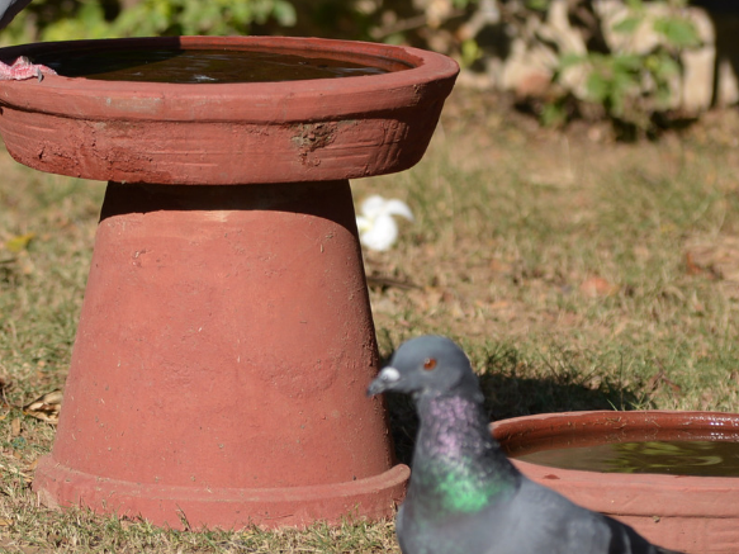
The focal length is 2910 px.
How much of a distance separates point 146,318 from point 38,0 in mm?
7173

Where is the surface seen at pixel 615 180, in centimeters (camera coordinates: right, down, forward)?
(98, -38, 1159)

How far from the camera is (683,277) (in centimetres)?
982

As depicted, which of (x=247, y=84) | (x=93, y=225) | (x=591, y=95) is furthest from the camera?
(x=591, y=95)

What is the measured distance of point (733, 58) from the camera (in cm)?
1352

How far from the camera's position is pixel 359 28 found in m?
13.5

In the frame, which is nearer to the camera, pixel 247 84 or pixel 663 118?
pixel 247 84

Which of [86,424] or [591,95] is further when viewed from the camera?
[591,95]

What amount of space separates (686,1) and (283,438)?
711 centimetres

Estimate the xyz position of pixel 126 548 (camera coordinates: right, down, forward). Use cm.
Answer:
(-51, 57, 613)

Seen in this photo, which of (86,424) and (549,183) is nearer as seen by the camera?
(86,424)

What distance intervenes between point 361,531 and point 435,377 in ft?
5.86

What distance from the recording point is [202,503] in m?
6.25

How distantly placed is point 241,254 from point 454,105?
774cm

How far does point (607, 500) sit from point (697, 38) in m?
7.03

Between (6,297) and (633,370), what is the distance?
2.21 meters

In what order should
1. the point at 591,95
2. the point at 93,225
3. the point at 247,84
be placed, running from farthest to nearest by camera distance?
the point at 591,95
the point at 93,225
the point at 247,84

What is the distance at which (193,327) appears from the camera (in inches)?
245

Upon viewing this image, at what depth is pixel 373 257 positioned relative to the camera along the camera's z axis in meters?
10.3

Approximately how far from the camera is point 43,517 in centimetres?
642

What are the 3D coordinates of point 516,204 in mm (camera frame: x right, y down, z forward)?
(559, -275, 11083)

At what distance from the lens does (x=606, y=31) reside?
13321 mm

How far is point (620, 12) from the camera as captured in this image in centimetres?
1334
